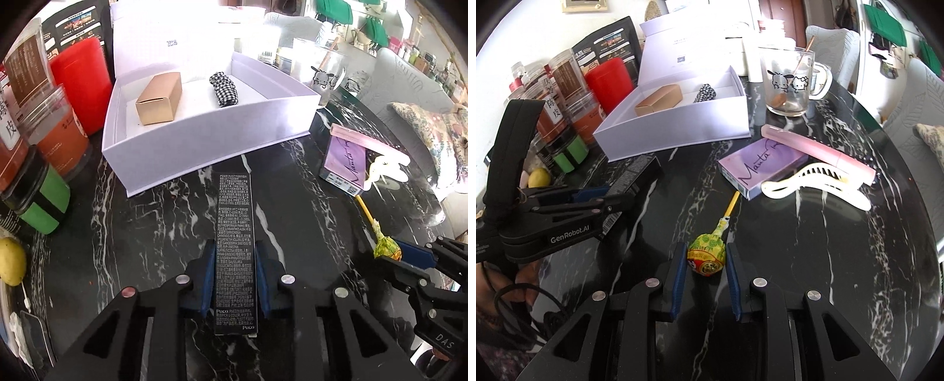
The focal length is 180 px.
Q: Give me the depth of the white open gift box seen at (205,146).
(A) 7.5cm
(B) 15.3cm
A: (B) 15.3cm
Q: Which has the larger depth value, point (256,172) or point (243,227)?
(A) point (256,172)
(B) point (243,227)
A: (A) point (256,172)
Q: Tell me the distance from the camera to the long black printed carton seen at (235,234).
(A) 3.6cm
(B) 6.4cm
(C) 20.6cm
(D) 11.5cm
A: (D) 11.5cm
Q: Find the depth of point (253,156).
(A) 32.8cm
(B) 18.1cm
(C) 10.0cm
A: (B) 18.1cm
Q: Am I right that point (213,341) is closer to the camera than point (103,236), or not?
(A) Yes
(B) No
A: (A) Yes
Q: Which one is farther, camera-wise: point (232,63) or point (194,146)?
(A) point (232,63)
(B) point (194,146)
A: (A) point (232,63)
